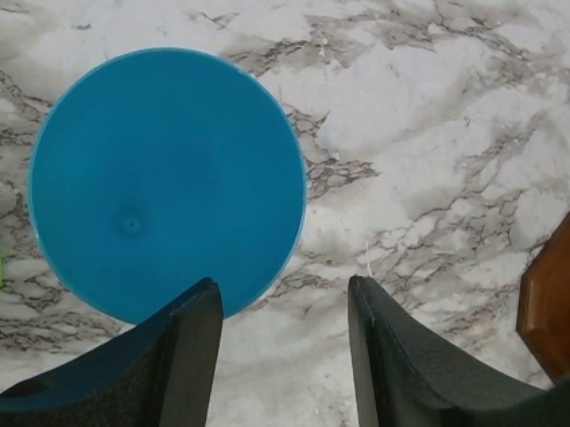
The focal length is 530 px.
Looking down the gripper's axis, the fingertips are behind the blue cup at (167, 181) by 0.064m.
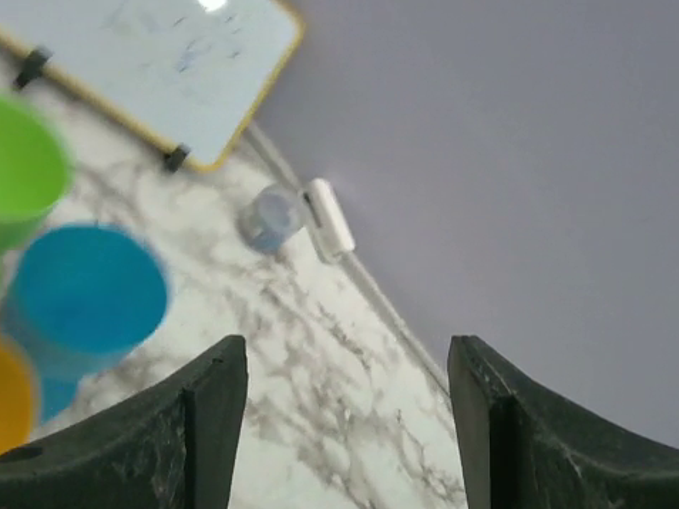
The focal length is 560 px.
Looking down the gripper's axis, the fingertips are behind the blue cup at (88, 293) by 0.148m.
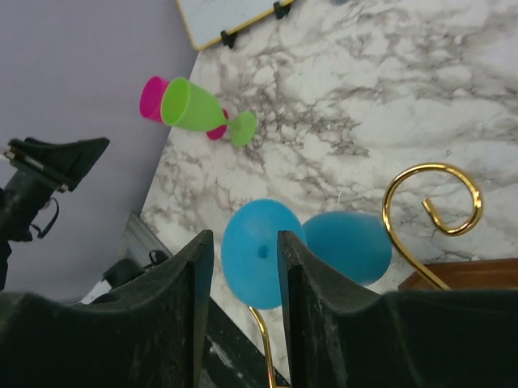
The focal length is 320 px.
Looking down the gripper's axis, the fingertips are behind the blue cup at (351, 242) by 0.066m.
